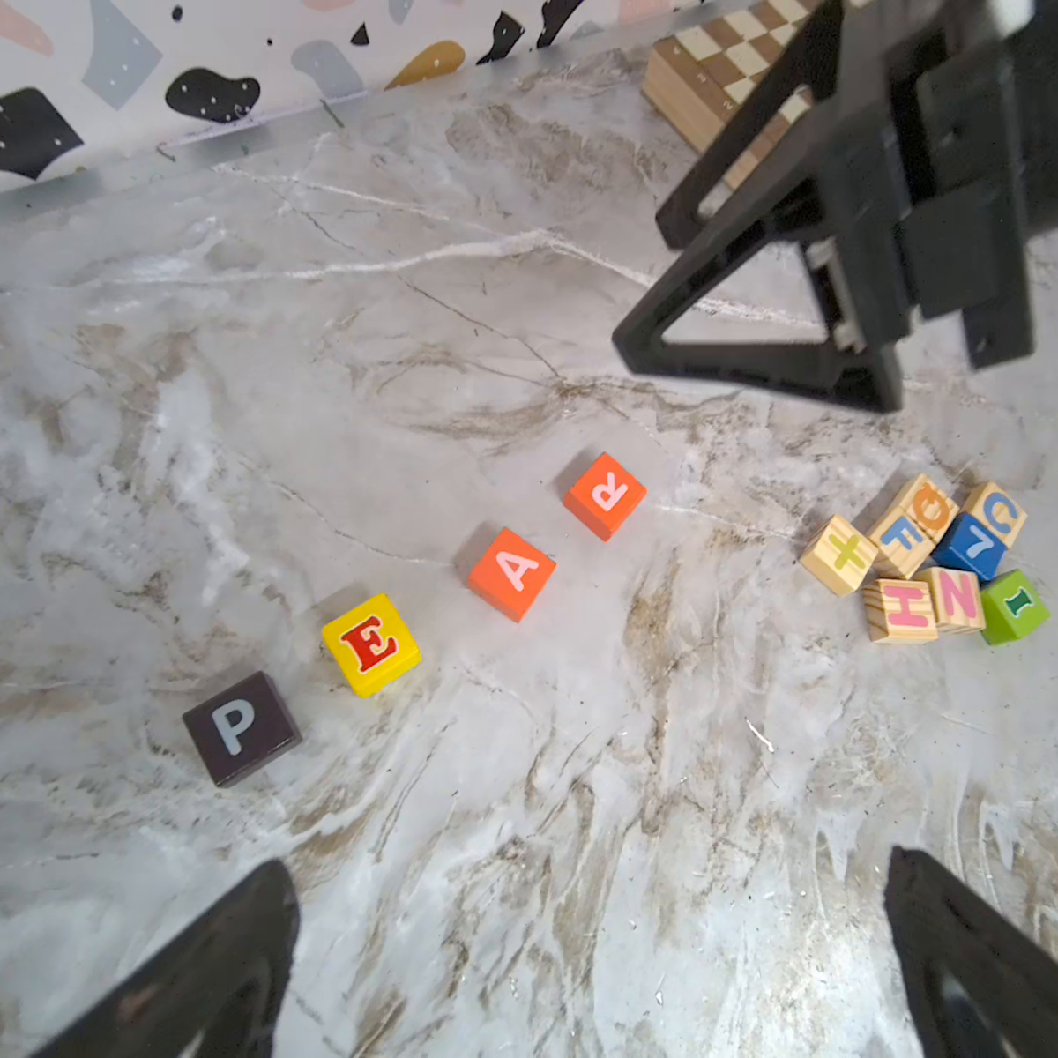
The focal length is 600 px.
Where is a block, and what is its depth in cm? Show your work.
Position in the image: (510, 575)
Edges: (491, 604), (531, 546)
Apparent size = √((531 - 491)² + (604 - 546)²) = 70 px
Actual size ≈ 3.0 cm
Distance from the camera = focal length × actual size / apparent size = 600 × 3.0 / 70 = 25.7 cm
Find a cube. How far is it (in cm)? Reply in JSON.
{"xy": [1015, 611], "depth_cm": 32.1}
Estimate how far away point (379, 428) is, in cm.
29.0
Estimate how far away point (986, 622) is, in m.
0.329
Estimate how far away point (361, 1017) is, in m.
0.214
